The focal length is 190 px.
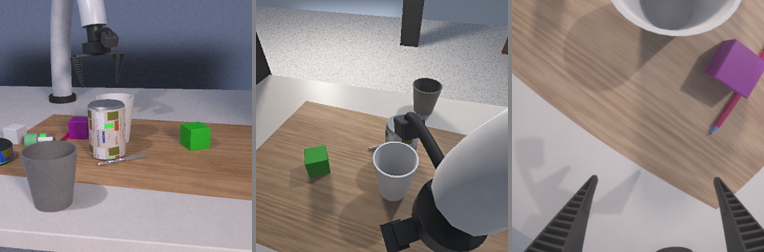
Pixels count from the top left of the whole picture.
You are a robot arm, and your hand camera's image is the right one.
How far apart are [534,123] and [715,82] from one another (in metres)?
0.248

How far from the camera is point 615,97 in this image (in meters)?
0.217

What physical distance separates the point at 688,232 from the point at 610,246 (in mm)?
170

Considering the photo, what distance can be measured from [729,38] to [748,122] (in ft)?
0.354

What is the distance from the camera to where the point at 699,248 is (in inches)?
12.51

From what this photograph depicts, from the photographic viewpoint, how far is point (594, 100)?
8.73 inches

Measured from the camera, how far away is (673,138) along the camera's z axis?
0.228 metres

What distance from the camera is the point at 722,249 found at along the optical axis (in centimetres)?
31.7

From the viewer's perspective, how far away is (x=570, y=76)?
213 millimetres

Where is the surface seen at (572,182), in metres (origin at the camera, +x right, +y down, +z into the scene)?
(-0.105, 0.088, 0.276)

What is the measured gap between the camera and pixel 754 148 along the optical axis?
0.723 ft

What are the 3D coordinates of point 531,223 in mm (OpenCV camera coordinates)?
(-256, 227, 352)

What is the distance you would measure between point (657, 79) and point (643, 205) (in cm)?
19.3

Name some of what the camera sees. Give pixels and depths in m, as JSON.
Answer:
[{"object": "pen", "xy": [737, 97], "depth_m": 0.190}, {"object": "block", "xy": [736, 67], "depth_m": 0.148}, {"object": "cup", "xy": [676, 6], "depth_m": 0.166}]

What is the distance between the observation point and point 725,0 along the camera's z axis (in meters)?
0.094
